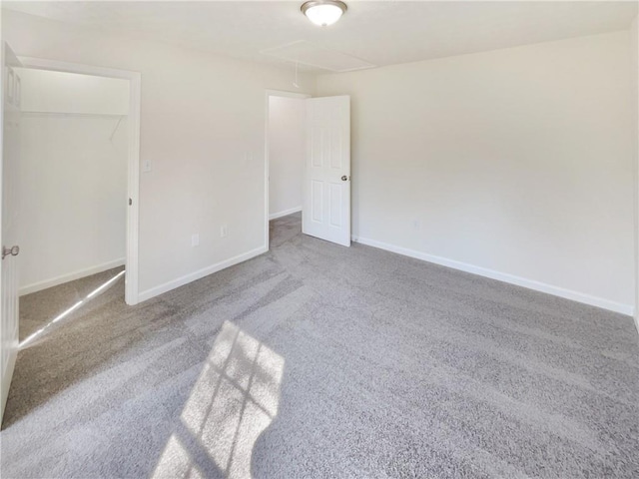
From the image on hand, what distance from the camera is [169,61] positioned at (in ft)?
10.3

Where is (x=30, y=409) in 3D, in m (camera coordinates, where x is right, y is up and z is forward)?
(-1.58, -0.93, 1.85)

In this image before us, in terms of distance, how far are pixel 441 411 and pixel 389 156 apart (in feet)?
10.7

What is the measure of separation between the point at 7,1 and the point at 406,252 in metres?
4.24

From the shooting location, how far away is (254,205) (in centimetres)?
429

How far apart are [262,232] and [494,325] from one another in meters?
2.88

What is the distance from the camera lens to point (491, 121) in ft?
11.6

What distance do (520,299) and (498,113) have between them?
1887mm

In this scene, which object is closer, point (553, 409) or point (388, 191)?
point (553, 409)

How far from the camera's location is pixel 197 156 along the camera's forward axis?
3502 mm

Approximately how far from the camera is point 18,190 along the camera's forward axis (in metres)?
2.26

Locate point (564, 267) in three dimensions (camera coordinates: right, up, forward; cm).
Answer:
(236, -27, 327)

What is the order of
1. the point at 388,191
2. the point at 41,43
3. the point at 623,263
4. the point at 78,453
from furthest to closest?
the point at 388,191
the point at 623,263
the point at 41,43
the point at 78,453

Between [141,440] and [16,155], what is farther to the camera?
[16,155]

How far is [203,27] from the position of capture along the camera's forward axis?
2709mm

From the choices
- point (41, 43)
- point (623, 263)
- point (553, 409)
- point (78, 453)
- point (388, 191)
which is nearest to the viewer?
point (78, 453)

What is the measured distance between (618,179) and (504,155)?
0.95 meters

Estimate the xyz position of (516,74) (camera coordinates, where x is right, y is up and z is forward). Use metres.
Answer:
(1.92, 1.61, 3.29)

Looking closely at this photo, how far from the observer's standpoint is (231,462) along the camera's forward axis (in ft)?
5.15

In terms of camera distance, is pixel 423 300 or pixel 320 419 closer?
pixel 320 419

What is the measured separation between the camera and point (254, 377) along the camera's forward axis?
2150mm

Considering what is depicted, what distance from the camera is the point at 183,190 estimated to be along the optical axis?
342 cm

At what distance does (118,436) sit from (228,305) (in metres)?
1.46
